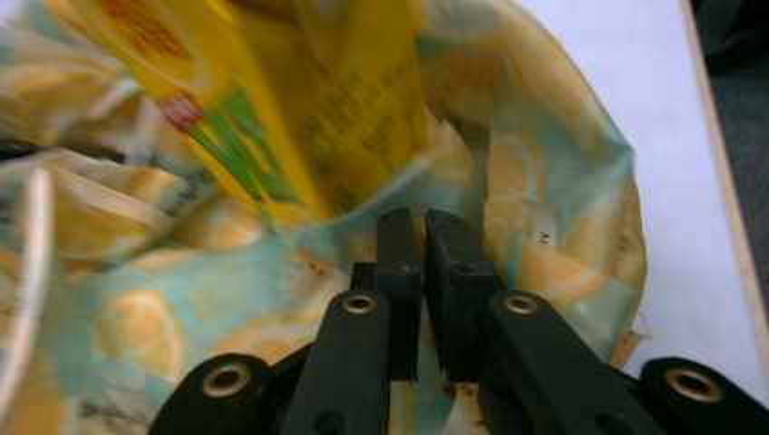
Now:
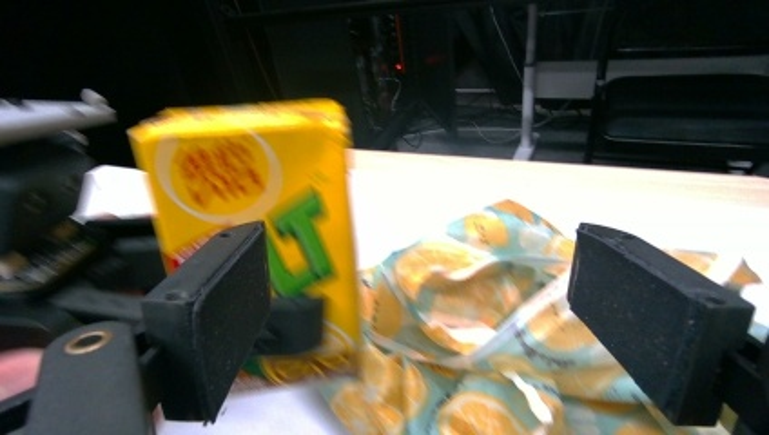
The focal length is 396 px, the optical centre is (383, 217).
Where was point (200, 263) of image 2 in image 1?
on the gripper
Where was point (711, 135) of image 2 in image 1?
out of view
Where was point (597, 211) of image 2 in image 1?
out of view
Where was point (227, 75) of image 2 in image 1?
out of view
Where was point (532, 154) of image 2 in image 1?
out of view
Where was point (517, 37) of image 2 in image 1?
out of view
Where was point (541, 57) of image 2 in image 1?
out of view
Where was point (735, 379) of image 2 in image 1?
on the gripper
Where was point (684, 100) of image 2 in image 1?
out of view
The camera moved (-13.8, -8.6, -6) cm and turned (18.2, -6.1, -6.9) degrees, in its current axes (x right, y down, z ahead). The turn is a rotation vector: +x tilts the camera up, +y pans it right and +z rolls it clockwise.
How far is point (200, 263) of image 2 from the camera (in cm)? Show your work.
Same point in image 1: it moves with the camera, so can't triangulate
Depth by eye ≈ 7.3 cm
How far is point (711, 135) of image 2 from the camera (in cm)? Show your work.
Same point in image 1: out of view, so can't triangulate
Depth by eye ≈ 90.1 cm
